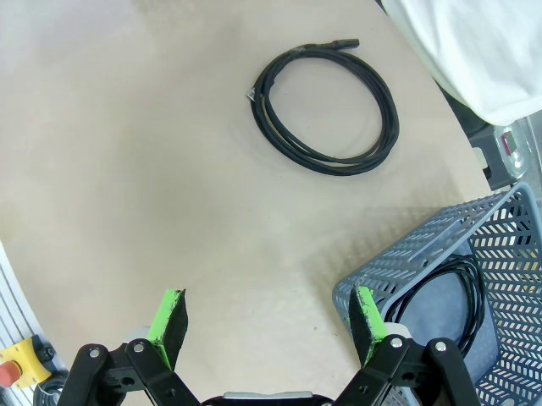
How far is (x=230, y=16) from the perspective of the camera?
32.4 centimetres

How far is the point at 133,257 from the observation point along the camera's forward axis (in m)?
0.289

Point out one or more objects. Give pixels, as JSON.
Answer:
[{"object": "thin black cable", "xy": [461, 300]}]

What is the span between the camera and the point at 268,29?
1.084 feet

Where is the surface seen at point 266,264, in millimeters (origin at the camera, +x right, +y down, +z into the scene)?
(-5, 55, 311)

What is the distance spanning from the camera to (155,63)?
306 millimetres

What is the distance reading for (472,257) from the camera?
13.52 inches

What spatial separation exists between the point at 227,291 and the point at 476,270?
0.317m

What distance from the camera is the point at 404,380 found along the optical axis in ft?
0.274

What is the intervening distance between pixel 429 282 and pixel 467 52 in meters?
0.303

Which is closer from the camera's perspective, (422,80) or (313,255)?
(313,255)

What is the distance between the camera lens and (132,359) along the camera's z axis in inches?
3.20

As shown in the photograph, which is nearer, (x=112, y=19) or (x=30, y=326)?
(x=112, y=19)

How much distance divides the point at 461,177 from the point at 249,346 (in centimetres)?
34.6

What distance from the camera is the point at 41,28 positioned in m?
0.281

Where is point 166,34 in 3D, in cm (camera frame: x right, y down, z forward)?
(-12.6, -21.2, 31.0)

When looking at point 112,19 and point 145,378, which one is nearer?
point 145,378

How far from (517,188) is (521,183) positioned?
1.0cm
